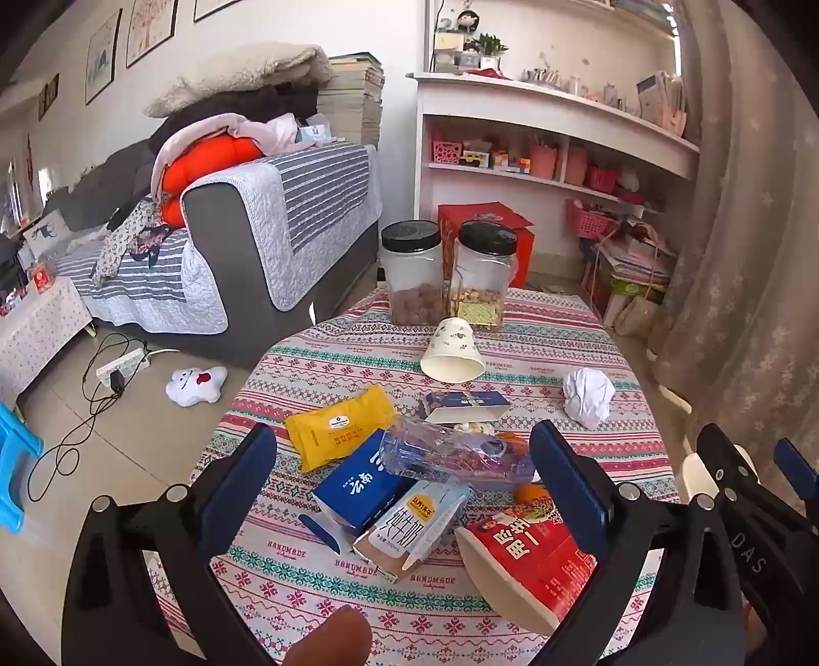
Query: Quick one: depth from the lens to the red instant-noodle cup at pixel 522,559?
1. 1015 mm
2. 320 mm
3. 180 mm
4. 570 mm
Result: 3. 180 mm
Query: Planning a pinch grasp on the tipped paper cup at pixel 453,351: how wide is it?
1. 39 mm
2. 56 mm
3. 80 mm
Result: 3. 80 mm
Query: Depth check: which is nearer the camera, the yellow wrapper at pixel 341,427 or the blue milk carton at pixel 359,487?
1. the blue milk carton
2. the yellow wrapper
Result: 1. the blue milk carton
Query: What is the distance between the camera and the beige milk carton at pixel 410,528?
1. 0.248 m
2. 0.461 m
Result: 1. 0.248 m
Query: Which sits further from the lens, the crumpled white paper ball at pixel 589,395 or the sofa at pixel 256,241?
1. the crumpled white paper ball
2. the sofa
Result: 2. the sofa
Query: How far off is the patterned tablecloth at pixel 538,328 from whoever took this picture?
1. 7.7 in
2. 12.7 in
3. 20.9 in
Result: 3. 20.9 in
